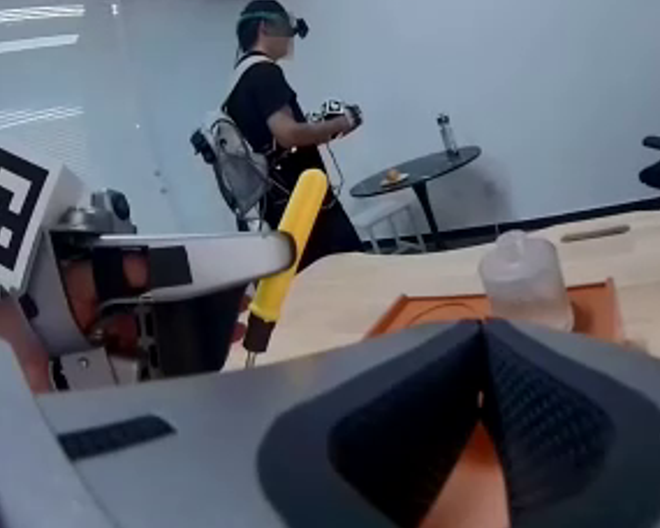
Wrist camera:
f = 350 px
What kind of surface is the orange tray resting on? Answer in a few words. A light wood-coloured tabletop
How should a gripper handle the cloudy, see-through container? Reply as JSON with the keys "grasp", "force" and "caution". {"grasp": "close the jaws around the sides of its body", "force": "gentle", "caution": "keep it upright in case there is something inside"}
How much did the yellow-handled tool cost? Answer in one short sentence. The photo doesn't show what it cost, so I can't tell.
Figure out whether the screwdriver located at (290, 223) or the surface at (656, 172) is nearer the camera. the screwdriver located at (290, 223)
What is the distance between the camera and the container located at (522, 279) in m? It's 0.24 m away.
